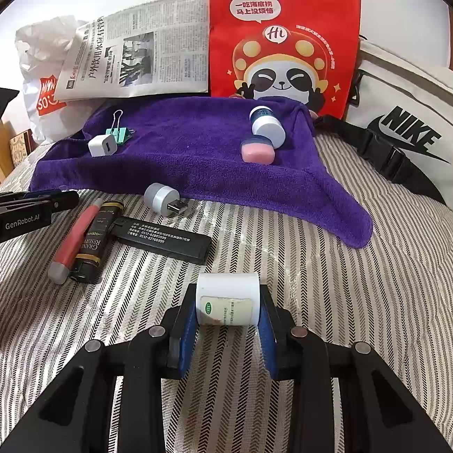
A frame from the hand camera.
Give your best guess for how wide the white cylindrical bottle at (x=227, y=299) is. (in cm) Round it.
3 centimeters
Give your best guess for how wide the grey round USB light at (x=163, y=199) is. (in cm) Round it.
2 centimeters
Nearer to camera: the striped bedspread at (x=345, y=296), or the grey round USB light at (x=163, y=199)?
the striped bedspread
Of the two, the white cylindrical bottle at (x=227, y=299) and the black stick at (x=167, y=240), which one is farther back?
the black stick
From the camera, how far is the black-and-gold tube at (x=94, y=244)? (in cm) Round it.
14 centimeters
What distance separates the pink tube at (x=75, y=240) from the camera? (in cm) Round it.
14 centimeters
